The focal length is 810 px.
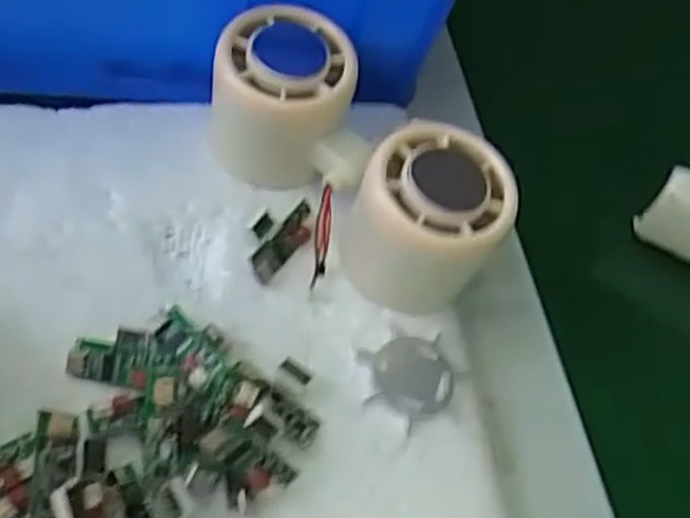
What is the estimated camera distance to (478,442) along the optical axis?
1.023 feet

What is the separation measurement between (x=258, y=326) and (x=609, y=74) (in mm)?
1141

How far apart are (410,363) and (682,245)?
15.4 cm

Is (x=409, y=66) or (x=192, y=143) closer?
(x=192, y=143)

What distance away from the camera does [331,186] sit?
0.319 metres

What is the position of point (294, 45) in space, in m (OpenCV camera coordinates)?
(-0.021, -0.089, 0.333)

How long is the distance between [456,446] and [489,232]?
80mm

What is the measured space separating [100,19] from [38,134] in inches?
2.17

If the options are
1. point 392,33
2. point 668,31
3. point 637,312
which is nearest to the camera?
point 392,33

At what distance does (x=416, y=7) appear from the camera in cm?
34.5

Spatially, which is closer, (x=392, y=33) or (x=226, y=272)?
(x=226, y=272)

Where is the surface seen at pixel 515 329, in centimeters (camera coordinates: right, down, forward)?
(7.1, 2.9, 34.8)

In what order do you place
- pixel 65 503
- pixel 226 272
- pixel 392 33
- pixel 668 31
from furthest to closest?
1. pixel 668 31
2. pixel 392 33
3. pixel 226 272
4. pixel 65 503

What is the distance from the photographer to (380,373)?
0.311 meters

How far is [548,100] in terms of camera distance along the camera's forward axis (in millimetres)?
1444

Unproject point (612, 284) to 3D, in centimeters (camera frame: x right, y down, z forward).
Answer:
(13.5, 1.2, 42.0)

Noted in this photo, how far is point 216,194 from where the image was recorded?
334 mm

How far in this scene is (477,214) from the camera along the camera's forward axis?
11.44 inches

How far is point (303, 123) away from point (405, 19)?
0.264ft

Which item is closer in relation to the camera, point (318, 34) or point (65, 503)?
point (65, 503)

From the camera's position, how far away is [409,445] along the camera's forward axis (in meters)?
0.299

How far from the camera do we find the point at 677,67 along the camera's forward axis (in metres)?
1.294

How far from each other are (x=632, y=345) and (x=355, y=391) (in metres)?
0.197
